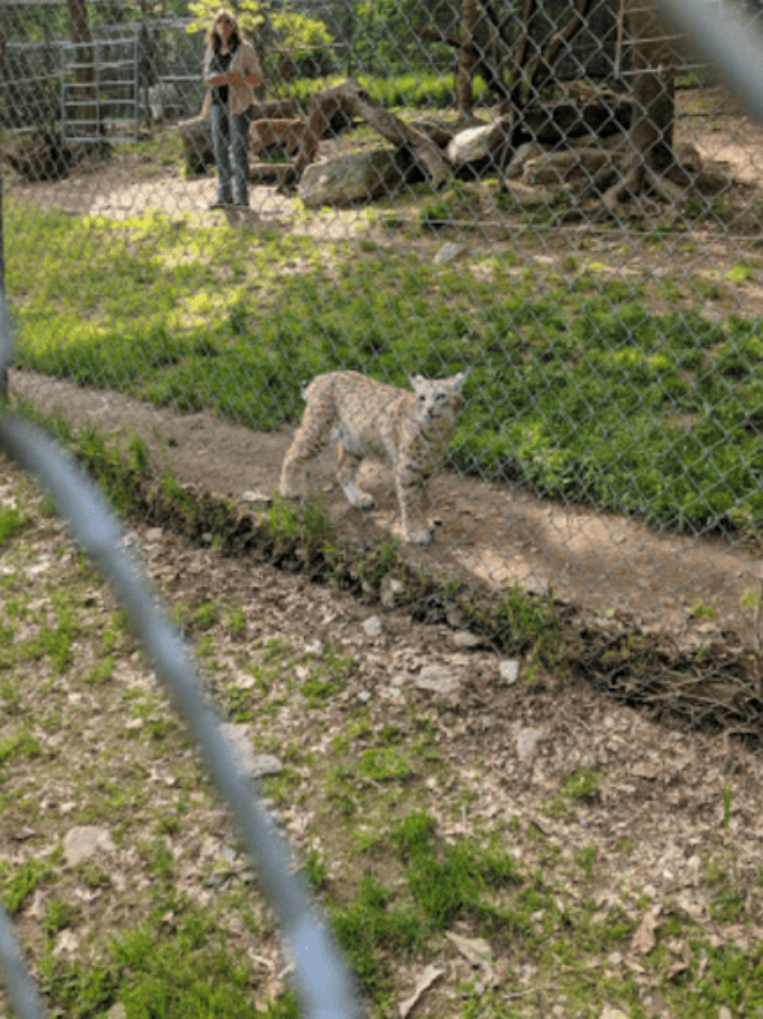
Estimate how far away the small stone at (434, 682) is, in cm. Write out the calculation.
Opposite edges: (414, 680), (460, 680)
Physical span ≈ 18.2 cm
Apparent span = 460 - 414 = 46 px
Focal length ≈ 1010 px
Distance = focal length · physical span / apparent span = 1010 · 18.2 / 46 = 399.6 cm
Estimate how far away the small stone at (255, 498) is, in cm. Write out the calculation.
Opposite edges: (241, 495), (273, 499)
Physical span ≈ 17.2 cm
Apparent span = √((273 - 241)² + (499 - 495)²) = 32 px
Distance = focal length · physical span / apparent span = 1010 · 17.2 / 32 = 542.9 cm
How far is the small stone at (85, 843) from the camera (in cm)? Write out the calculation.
Opposite edges: (62, 853), (110, 833)
Physical span ≈ 17.1 cm
Apparent span = √((110 - 62)² + (853 - 833)²) = 52 px
Distance = focal length · physical span / apparent span = 1010 · 17.1 / 52 = 332.1 cm
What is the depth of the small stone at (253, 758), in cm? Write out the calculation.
Opposite edges: (221, 724), (274, 775)
Physical span ≈ 26.8 cm
Apparent span = √((274 - 221)² + (775 - 724)²) = 74 px
Distance = focal length · physical span / apparent span = 1010 · 26.8 / 74 = 365.8 cm
